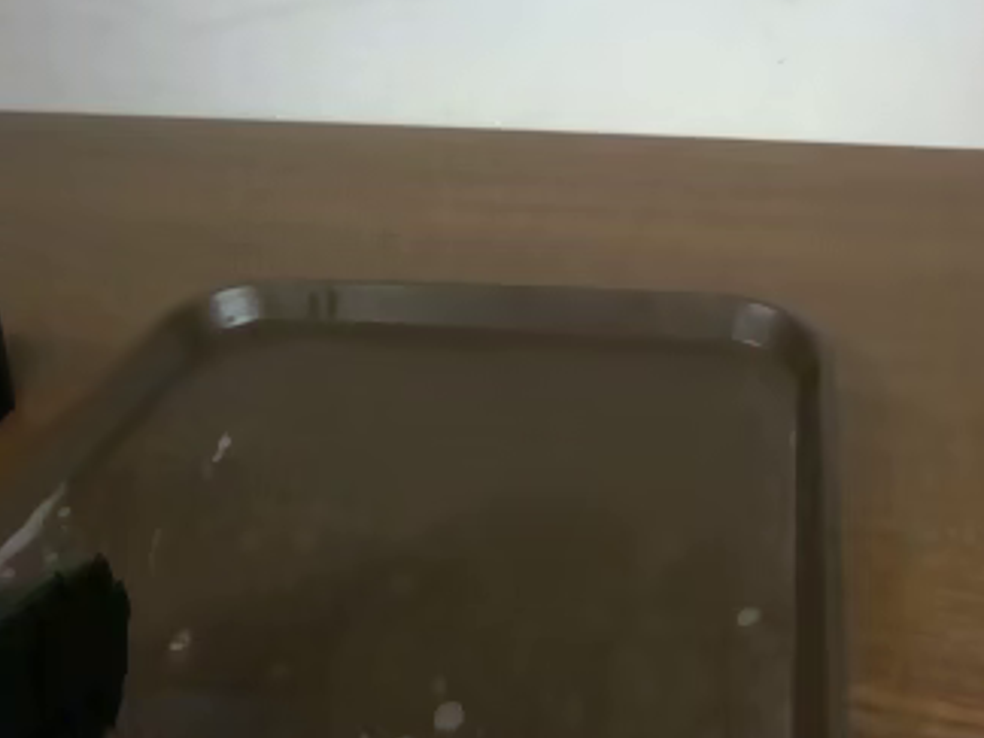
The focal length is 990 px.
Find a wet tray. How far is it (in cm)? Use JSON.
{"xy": [454, 505], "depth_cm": 35.6}
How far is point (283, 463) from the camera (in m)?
0.382
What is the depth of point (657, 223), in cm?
54.5
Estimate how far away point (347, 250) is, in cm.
53.8
